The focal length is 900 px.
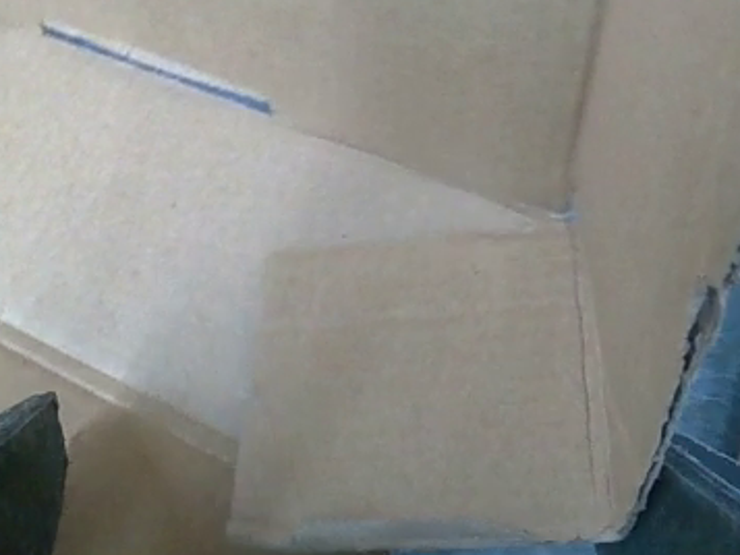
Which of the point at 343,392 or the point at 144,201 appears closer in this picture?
the point at 343,392

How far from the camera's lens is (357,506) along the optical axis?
0.128 m

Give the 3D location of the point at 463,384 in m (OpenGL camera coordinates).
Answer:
(0.014, -0.016, -0.132)

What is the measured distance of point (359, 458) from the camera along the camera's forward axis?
0.131 m

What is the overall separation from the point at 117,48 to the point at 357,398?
0.301 ft

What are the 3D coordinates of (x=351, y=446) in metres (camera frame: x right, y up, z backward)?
(-0.003, -0.025, -0.133)

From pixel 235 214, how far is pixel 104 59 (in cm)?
4.8

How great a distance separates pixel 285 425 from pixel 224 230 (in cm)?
4.3

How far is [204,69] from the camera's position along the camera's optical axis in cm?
17.2

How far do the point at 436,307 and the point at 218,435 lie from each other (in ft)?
0.144

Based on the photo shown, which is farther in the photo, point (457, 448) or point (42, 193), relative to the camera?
point (42, 193)

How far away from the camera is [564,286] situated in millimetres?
137

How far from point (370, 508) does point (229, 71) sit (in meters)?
0.087

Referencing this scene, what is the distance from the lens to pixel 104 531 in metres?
0.143

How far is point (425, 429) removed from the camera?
130mm

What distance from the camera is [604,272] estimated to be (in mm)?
127

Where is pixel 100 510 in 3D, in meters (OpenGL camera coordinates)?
(-0.045, -0.039, -0.145)

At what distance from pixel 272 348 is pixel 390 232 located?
3.1 cm

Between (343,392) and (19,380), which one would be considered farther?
(19,380)

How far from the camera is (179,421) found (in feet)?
0.503

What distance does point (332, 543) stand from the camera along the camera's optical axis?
0.129 metres
